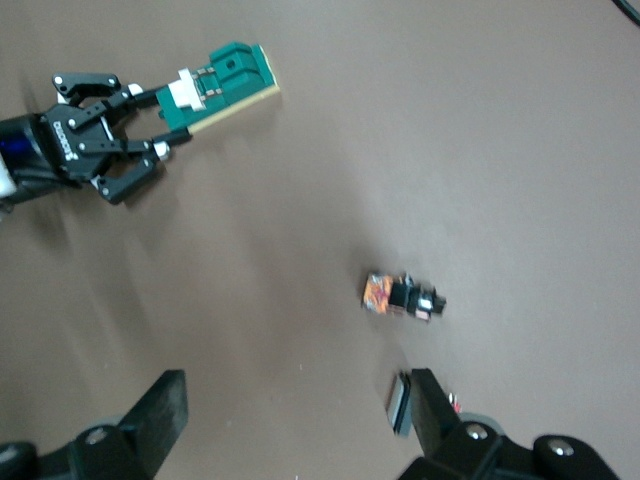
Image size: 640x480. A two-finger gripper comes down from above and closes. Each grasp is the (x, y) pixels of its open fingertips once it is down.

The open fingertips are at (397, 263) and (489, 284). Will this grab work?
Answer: No

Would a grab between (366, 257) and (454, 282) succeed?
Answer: No

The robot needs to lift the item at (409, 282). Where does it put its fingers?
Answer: [[400, 319], [408, 263]]

